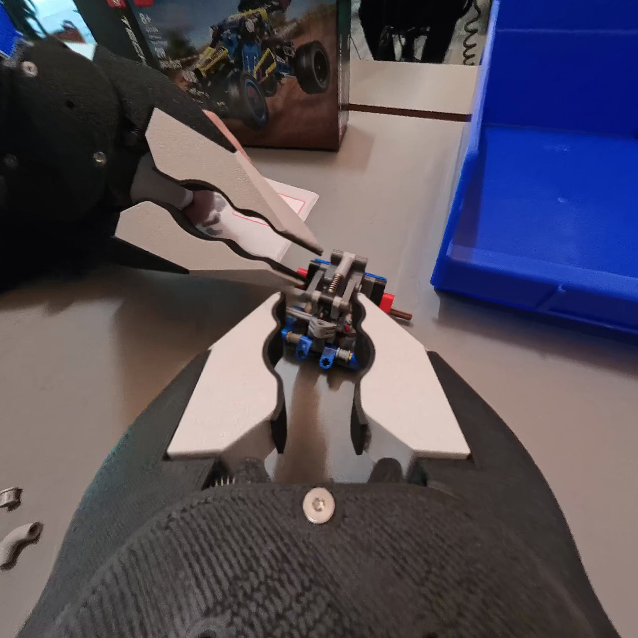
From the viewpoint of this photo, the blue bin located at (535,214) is 24 centimeters away.
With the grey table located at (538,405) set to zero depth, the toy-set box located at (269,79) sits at 11 centimeters.
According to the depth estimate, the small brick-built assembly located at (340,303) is 14 centimeters from the camera.
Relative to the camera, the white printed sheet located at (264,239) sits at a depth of 24 centimeters.
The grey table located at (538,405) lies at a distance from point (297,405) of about 14 centimeters.
